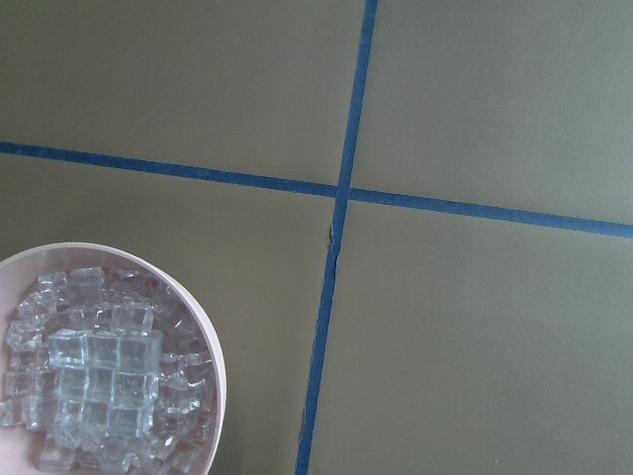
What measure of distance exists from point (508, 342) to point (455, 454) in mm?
99

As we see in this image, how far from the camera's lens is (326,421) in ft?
1.231

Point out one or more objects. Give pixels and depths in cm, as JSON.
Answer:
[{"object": "matt pink bowl", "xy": [221, 377], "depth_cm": 29.2}]

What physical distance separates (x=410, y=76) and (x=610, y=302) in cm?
24.5

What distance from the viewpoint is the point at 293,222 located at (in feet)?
1.269

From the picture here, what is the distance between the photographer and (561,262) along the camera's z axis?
36.9cm

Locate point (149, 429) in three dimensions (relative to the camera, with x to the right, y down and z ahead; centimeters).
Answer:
(-12.1, 14.0, 33.0)

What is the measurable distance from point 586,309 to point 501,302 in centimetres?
6.6

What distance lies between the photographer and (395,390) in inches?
14.68

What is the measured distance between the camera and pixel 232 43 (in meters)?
0.400

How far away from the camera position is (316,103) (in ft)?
1.284

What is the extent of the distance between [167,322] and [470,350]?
0.783 ft

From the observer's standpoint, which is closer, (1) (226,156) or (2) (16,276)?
(2) (16,276)

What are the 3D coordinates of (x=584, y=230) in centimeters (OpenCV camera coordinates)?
(21.5, -0.5, 36.9)

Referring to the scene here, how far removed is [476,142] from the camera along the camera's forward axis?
379mm

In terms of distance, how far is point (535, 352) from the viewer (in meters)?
0.367

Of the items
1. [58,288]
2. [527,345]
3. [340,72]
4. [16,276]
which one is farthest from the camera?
[340,72]

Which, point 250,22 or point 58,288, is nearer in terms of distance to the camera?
point 58,288
